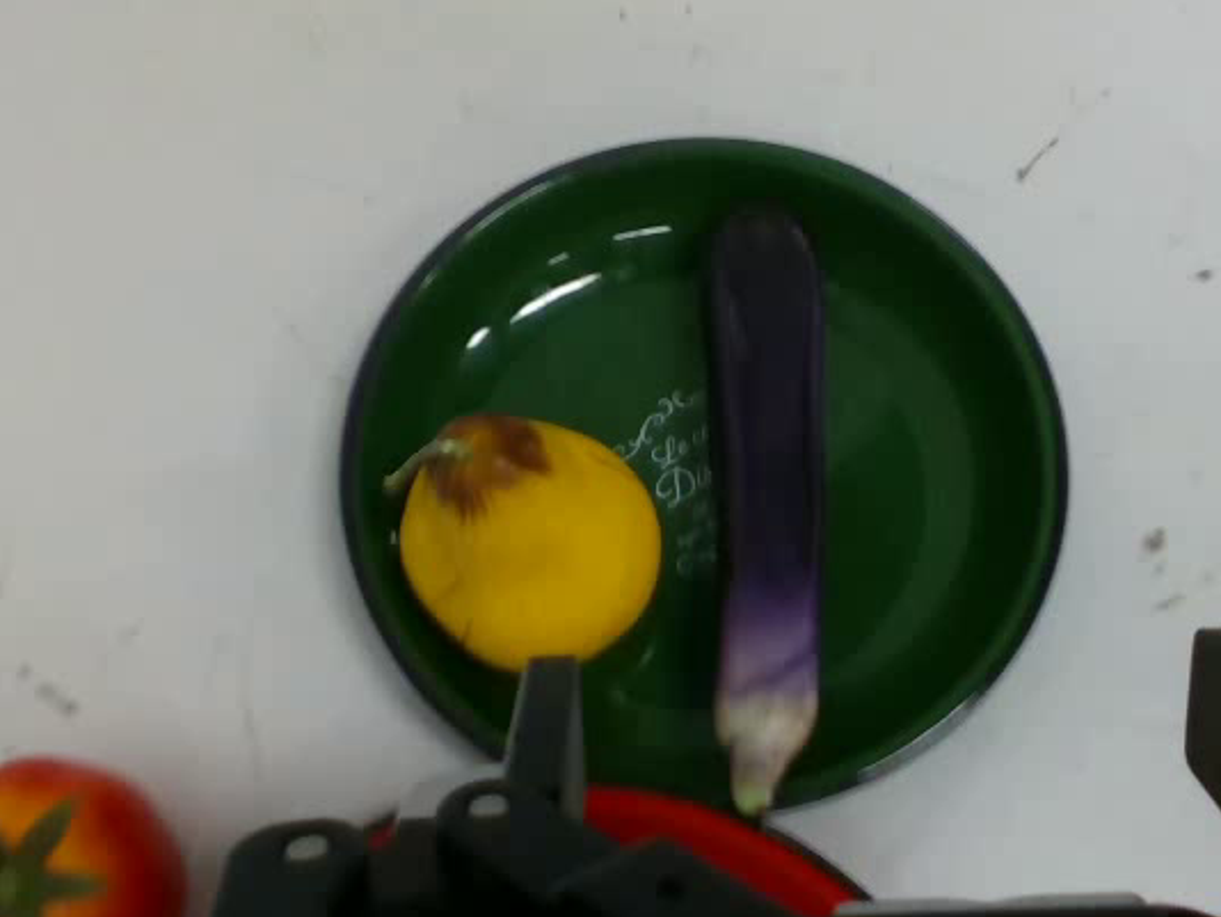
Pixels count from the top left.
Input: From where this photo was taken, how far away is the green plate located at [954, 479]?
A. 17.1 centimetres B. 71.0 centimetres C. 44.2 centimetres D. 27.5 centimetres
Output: C
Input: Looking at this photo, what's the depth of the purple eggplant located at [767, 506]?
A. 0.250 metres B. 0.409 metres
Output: B
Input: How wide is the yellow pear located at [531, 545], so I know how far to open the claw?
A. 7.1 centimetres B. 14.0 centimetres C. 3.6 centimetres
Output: A
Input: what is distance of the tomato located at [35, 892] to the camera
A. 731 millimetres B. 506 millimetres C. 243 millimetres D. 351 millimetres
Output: D
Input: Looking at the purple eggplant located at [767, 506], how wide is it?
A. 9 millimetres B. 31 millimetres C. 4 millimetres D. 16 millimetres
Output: B
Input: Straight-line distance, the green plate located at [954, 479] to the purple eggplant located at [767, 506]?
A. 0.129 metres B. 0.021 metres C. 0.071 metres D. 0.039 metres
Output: C
